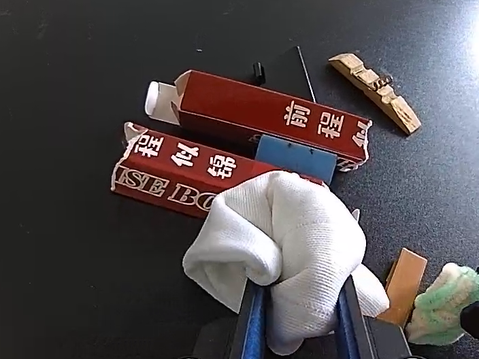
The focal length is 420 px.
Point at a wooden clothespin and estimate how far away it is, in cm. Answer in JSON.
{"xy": [376, 84], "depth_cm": 20.5}
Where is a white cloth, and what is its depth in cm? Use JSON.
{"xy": [282, 229], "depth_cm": 11.6}
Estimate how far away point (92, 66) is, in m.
0.180
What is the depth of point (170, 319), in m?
0.129
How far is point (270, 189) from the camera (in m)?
0.125
